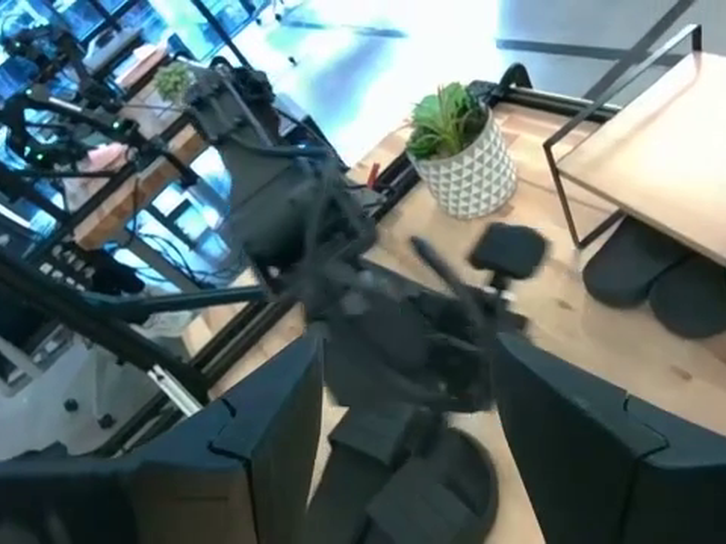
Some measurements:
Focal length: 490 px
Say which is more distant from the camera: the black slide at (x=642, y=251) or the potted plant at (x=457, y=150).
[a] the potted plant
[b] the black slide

a

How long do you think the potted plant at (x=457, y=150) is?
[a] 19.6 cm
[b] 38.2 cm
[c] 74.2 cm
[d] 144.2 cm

a

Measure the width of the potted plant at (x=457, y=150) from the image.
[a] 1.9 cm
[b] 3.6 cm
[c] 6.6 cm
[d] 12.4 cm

d

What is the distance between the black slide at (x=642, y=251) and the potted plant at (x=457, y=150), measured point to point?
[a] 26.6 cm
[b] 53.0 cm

a

